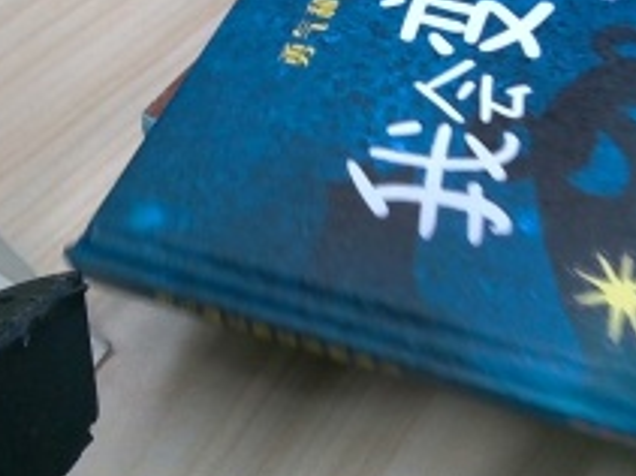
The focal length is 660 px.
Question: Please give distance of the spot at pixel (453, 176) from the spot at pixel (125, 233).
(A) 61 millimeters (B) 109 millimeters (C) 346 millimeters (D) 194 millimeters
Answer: (A) 61 millimeters

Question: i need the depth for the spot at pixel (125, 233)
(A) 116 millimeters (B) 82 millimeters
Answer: (A) 116 millimeters

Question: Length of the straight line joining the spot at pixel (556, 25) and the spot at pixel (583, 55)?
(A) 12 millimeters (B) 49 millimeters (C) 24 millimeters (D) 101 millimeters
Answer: (A) 12 millimeters

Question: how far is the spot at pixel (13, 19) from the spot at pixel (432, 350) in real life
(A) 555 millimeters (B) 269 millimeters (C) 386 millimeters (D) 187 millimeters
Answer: (D) 187 millimeters

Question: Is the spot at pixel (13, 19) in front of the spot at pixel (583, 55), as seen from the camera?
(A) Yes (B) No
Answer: (B) No

